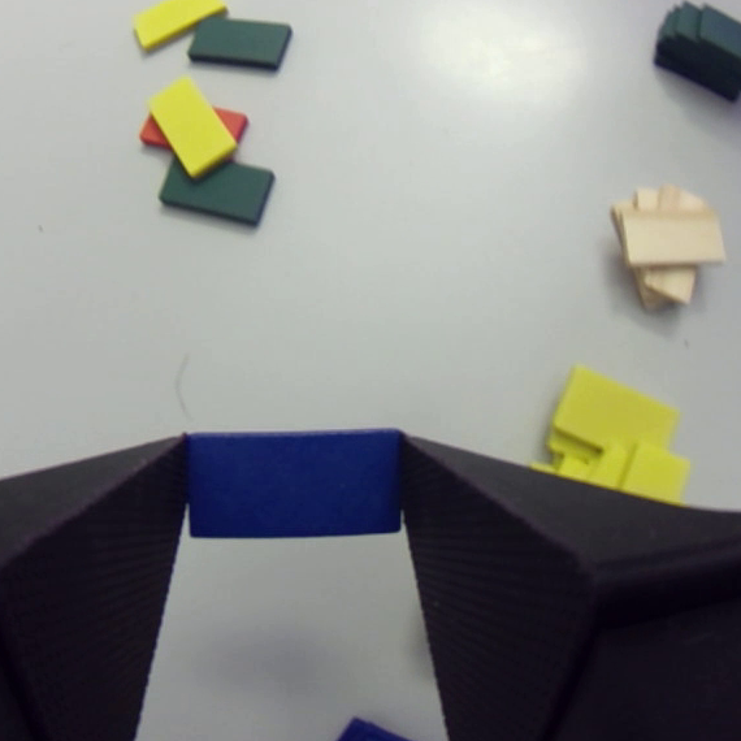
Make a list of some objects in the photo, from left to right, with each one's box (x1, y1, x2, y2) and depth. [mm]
- yellow block: [150, 77, 237, 178], 218 mm
- dark green block: [159, 160, 274, 226], 217 mm
- dark green block: [188, 16, 291, 70], 235 mm
- yellow block: [549, 365, 679, 450], 164 mm
- yellow block: [616, 442, 690, 504], 147 mm
- light wooden block: [616, 211, 725, 266], 170 mm

